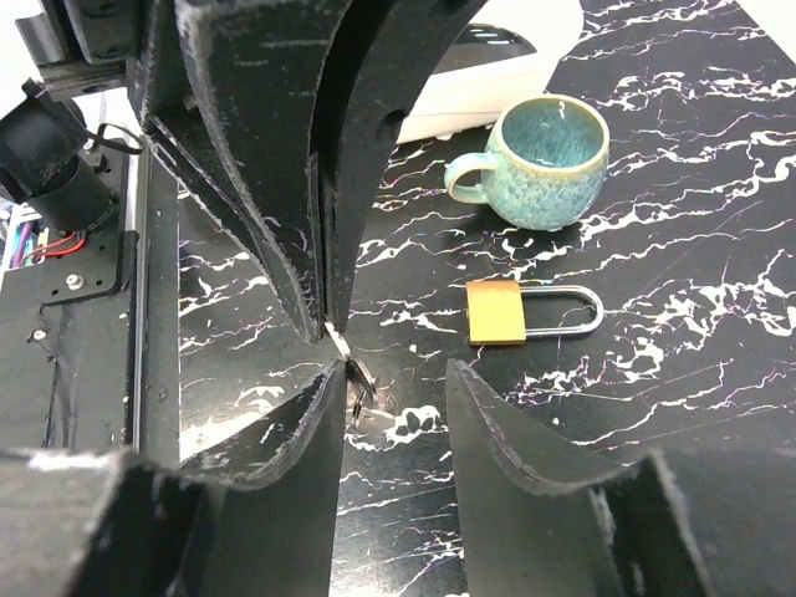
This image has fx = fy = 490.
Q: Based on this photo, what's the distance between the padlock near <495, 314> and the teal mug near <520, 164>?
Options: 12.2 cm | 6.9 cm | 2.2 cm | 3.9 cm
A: 12.2 cm
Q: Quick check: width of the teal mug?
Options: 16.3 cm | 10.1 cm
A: 10.1 cm
